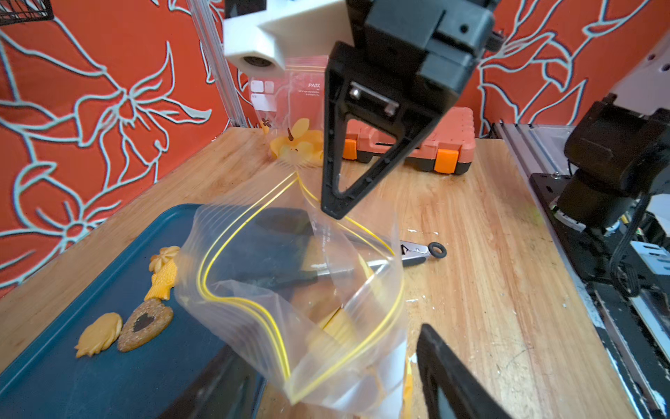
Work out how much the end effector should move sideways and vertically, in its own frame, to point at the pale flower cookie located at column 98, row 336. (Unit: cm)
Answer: 25.1 cm to the left, 14.0 cm down
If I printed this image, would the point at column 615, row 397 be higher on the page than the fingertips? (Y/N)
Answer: N
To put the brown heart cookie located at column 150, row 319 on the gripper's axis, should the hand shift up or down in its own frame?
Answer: down
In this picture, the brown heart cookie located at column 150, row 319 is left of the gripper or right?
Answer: left
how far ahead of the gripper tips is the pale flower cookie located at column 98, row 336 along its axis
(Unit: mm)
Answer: 97 mm
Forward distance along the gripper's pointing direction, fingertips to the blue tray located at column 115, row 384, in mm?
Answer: 65 mm
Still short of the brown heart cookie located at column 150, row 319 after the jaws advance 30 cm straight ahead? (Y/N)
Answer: N
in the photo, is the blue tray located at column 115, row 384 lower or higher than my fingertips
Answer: lower
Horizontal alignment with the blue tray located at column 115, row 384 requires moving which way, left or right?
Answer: left
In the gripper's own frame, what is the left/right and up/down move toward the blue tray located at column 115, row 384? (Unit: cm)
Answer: 21.5 cm to the left, 16.0 cm down
